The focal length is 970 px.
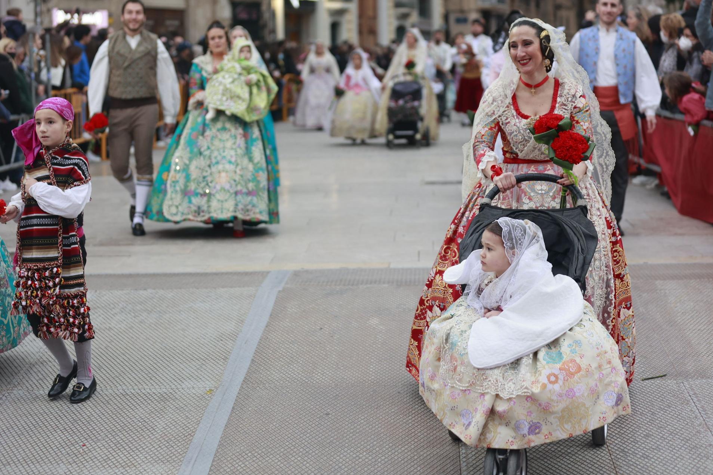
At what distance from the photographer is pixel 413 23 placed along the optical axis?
47696 millimetres

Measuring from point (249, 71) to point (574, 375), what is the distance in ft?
17.5

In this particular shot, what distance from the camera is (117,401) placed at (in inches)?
174

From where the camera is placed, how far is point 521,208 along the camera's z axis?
13.2 ft

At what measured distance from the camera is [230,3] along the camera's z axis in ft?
105

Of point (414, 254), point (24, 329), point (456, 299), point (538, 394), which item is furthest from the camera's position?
point (414, 254)

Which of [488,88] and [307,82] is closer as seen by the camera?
[488,88]

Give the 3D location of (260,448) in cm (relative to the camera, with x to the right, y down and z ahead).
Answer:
(-38, 85, 391)

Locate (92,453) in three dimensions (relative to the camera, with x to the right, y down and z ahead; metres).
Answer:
(-1.05, 0.86, 3.86)

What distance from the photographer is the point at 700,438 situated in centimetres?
390

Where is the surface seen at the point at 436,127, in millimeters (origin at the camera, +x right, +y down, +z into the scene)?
(1335, -1824, 16242)

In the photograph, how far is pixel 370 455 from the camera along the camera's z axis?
151 inches

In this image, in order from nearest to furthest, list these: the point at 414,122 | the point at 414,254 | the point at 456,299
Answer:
the point at 456,299 → the point at 414,254 → the point at 414,122

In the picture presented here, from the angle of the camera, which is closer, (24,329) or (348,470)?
(348,470)

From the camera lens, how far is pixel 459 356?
333cm

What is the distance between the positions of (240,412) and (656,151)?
6.80m

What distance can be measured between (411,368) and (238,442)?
2.79ft

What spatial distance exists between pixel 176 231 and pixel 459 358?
5636 mm

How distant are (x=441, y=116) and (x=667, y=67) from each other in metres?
12.0

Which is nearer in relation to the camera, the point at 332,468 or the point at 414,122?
the point at 332,468

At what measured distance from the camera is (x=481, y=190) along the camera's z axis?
14.0 ft

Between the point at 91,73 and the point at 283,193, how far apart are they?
306 cm

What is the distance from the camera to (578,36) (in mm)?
7541
